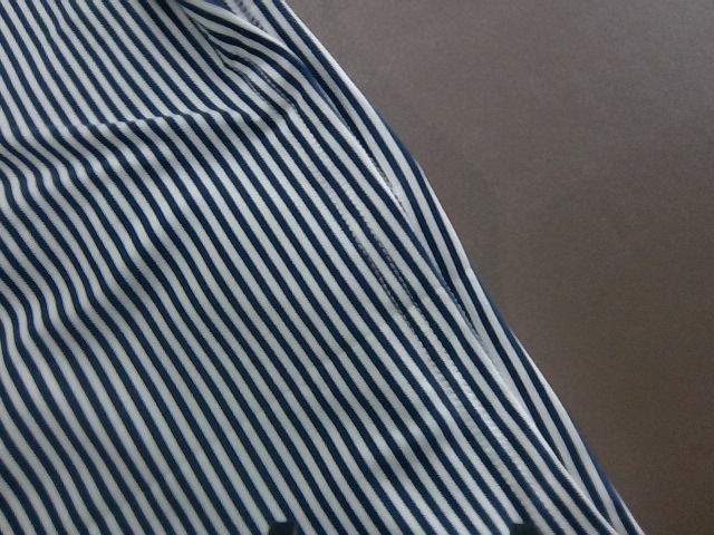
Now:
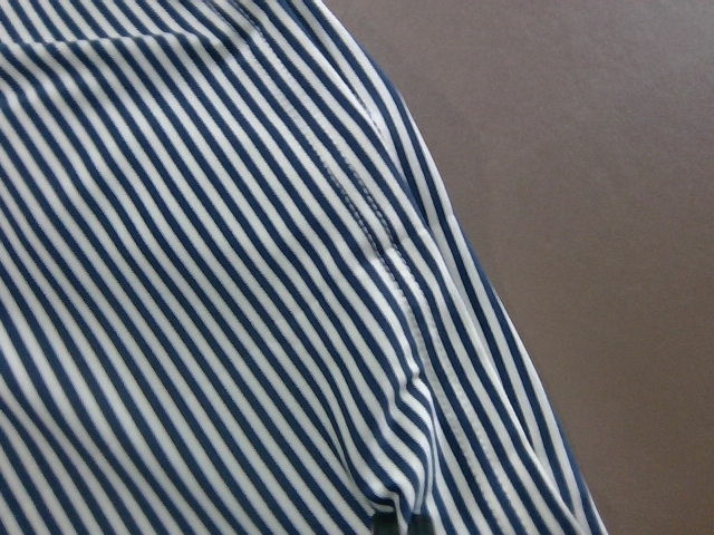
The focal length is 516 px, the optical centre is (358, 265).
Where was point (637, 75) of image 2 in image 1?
[639, 129]
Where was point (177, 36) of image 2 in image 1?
[222, 113]
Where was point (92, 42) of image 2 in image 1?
[148, 121]
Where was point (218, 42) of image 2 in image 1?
[258, 118]
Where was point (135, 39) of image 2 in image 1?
[185, 117]
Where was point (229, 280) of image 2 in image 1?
[274, 329]
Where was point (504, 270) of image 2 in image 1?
[518, 314]
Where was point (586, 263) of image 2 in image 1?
[593, 307]
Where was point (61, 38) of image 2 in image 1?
[123, 115]
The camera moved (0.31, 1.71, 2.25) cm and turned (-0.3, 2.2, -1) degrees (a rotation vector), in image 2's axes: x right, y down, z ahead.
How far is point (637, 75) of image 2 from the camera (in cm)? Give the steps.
Match in image 1: (639, 129)
Lens distortion: small
Without the rotation = (639, 129) rotated by (0.3, -2.2, 1) degrees = (616, 134)
Parallax in y = 134 - 75 = 59 px
Pixels from centre = 134 - 265 = -131 px
Depth = (focal length × move down - pixels from centre × move ahead) / parallax = (516 × 1.71 - (-131) × 2.25) / 59 = (882.36 - (-294.75)) / 59 = 1177.11 / 59 = 20.0 cm
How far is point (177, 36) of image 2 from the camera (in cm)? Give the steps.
Match in image 1: (222, 113)
Lens distortion: small
Without the rotation = (222, 113) rotated by (0.3, -2.2, 1) degrees = (203, 106)
Parallax in y = 106 - 36 = 70 px
Pixels from centre = 106 - 265 = -159 px
Depth = (focal length × move down - pixels from centre × move ahead) / parallax = (516 × 1.71 - (-159) × 2.25) / 70 = (882.36 - (-357.75)) / 70 = 1240.11 / 70 = 17.7 cm
